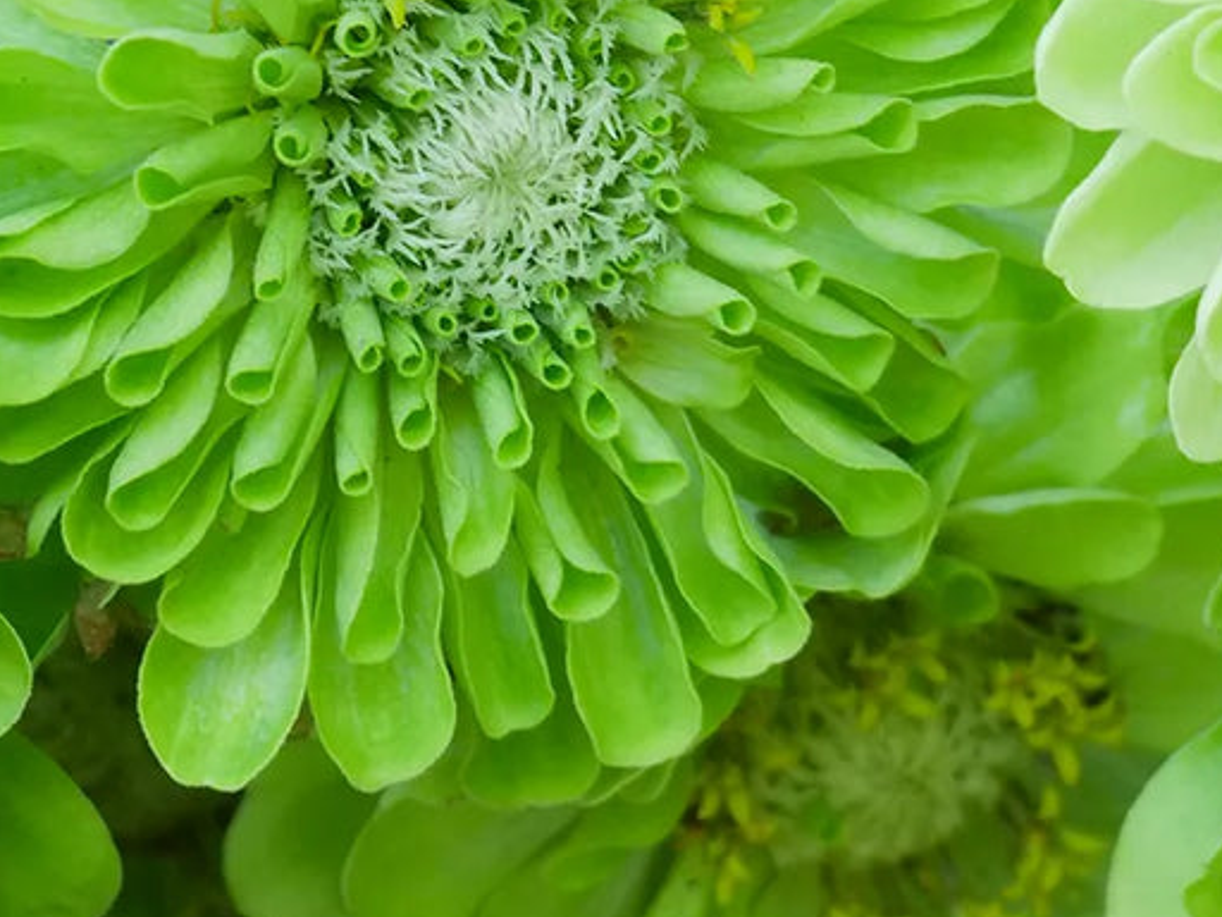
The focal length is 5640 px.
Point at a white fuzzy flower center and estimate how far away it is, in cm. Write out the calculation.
Location: (502, 168)
Endpoints: (311, 242), (681, 96)
Apparent span = sqrt((681 - 311)^2 + (242 - 96)^2) = 398 px
True span: about 2.3 cm
Distance from the camera = focal length * true span / apparent span = 5640 * 2.3 / 398 = 32.6 cm
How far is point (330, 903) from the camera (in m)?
0.351
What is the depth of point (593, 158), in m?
0.330
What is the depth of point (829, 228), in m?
0.336
